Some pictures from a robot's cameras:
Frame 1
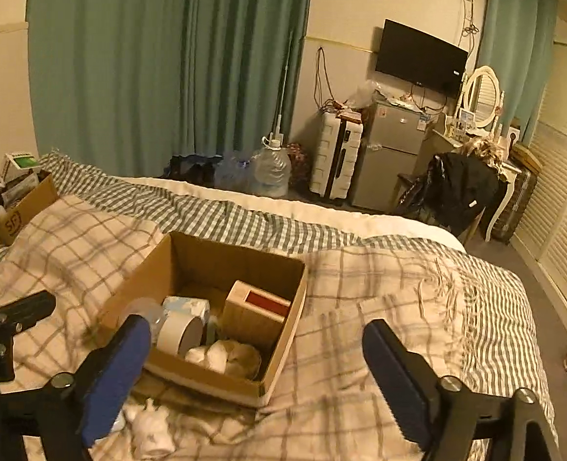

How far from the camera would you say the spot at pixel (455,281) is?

About 47.4 centimeters.

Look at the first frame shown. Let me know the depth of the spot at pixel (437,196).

The camera is 136.7 centimeters from the spot at pixel (437,196).

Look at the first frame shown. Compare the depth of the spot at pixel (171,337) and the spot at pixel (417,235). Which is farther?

The spot at pixel (417,235) is more distant.

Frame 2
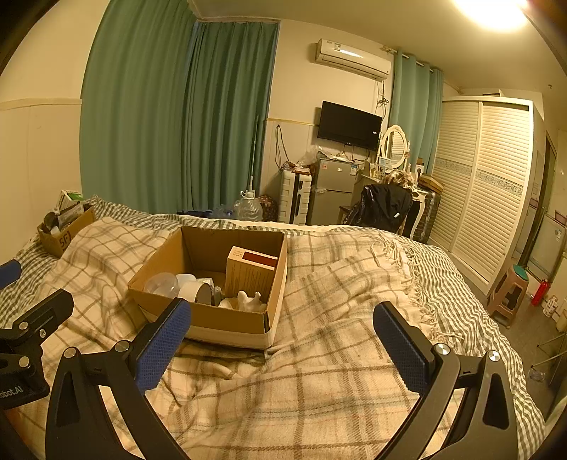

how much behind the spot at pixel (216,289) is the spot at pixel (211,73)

The spot at pixel (211,73) is 144.9 centimeters farther back.

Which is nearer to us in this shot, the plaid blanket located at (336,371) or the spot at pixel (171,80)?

The plaid blanket located at (336,371) sits closer.

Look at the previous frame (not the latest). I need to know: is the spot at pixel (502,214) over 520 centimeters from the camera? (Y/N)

N

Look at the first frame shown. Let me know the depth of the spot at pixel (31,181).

I'd estimate 53.1 centimeters.

